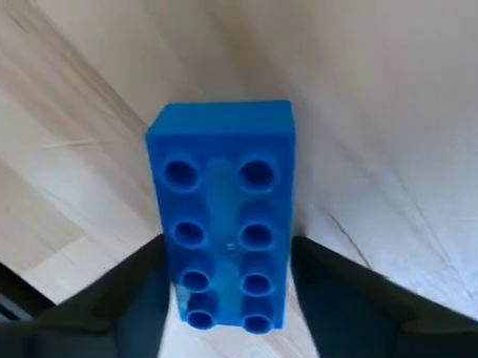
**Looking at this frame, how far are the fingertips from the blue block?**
Something like 0.050 m.

